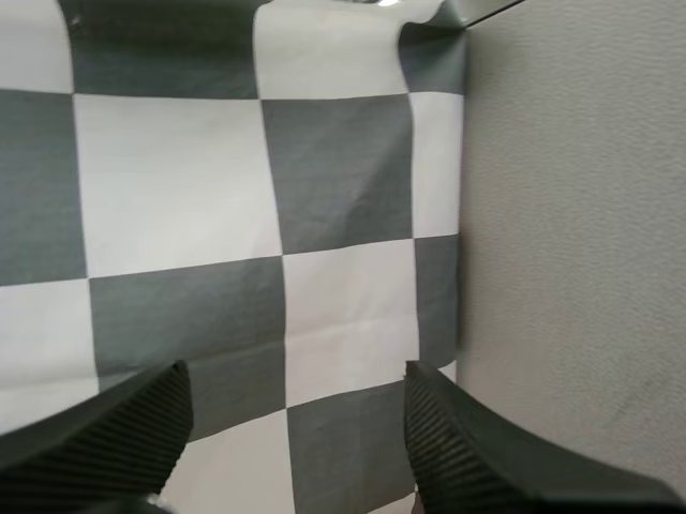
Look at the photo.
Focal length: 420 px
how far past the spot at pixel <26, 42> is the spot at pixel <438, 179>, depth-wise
14.5 centimeters
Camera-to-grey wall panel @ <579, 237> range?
38.4 centimeters
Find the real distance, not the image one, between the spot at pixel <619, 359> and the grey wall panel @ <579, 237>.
11.4 centimeters
